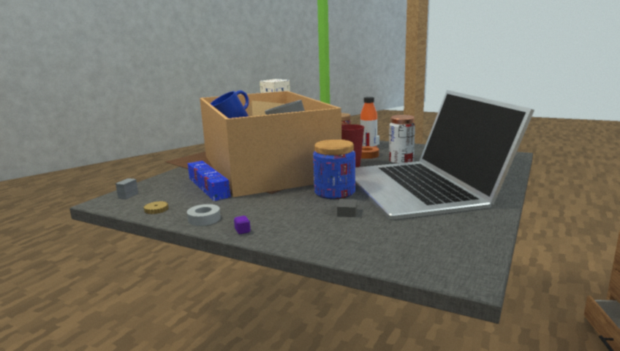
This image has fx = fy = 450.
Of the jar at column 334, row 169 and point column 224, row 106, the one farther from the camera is point column 224, row 106.
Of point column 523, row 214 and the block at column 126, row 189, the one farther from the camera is point column 523, row 214.
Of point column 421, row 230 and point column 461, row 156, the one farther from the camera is point column 461, row 156.
